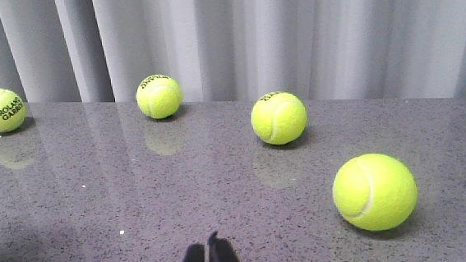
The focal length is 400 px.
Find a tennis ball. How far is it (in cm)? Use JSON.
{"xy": [375, 191], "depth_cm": 31.9}
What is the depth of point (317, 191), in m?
0.408
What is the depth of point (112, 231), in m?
0.388
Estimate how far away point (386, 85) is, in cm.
62.2
